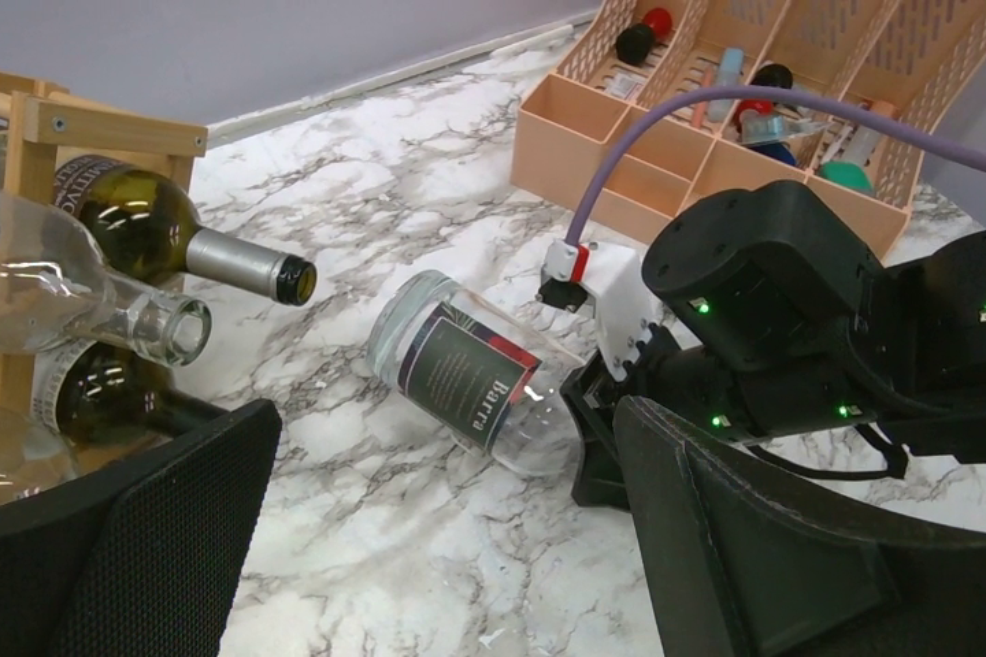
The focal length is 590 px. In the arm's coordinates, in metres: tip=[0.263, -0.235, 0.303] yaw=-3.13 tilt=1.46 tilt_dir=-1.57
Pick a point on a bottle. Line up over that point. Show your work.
Bottle: pixel (471, 366)
Where the gripper would land: (441, 606)
Gap right in the image ≈ 0.017 m
Gap up in the image ≈ 0.130 m
Image right, in the arm's axes = (cos(yaw), sin(yaw)) = (cos(-3.13), sin(-3.13)) = (-1.000, -0.012)
Image up, in the arm's axes = (-sin(yaw), cos(yaw)) = (0.012, -1.000)
Move = gap right * image right + gap up * image up = 0.017 * (-1.000, -0.012) + 0.130 * (0.012, -1.000) = (-0.015, -0.130) m
New position = tip + move = (0.263, -0.235) + (-0.015, -0.130) = (0.248, -0.365) m
Length of the move = sqrt((-0.015)^2 + (-0.130)^2) = 0.131 m
Lined up to begin with (within 0.02 m)? 0.131 >= 0.02, so no
